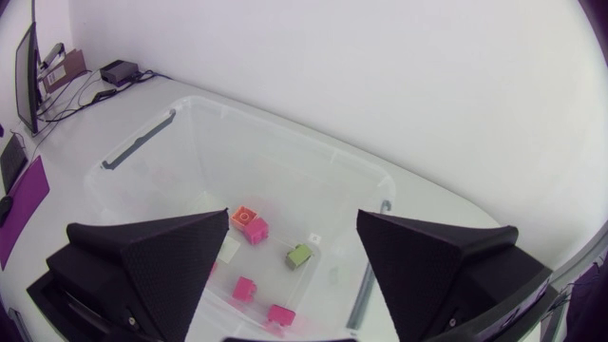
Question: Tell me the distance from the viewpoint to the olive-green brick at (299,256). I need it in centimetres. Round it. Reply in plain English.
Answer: Somewhere near 27 cm.

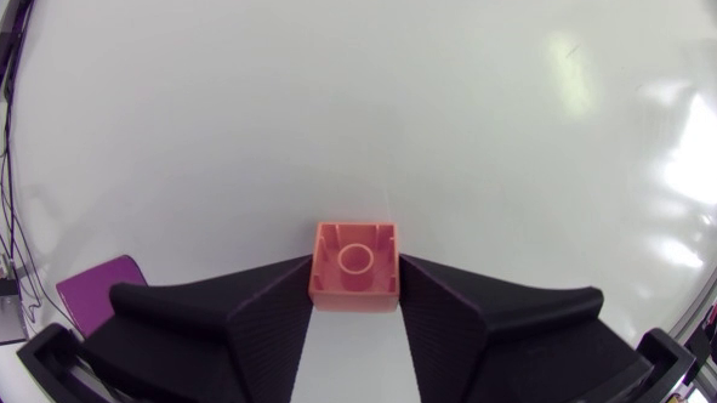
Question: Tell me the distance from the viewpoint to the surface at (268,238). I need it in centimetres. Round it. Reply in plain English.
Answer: Somewhere near 13 cm.

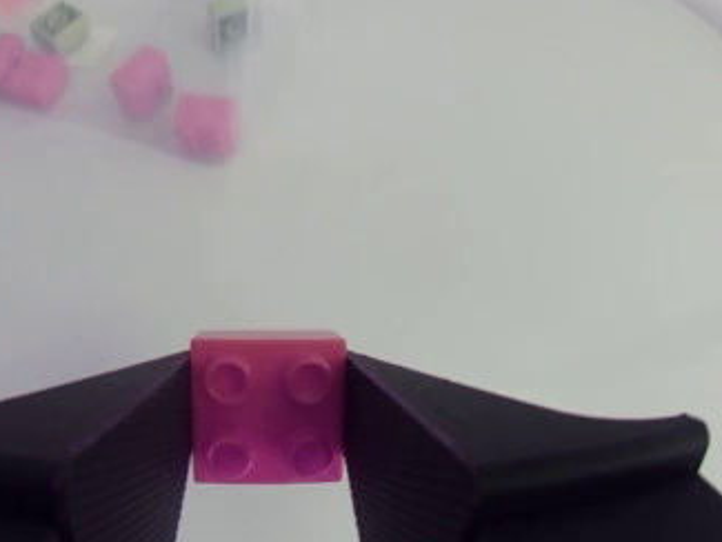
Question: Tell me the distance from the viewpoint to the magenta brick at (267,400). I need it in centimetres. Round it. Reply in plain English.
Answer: Somewhere near 10 cm.

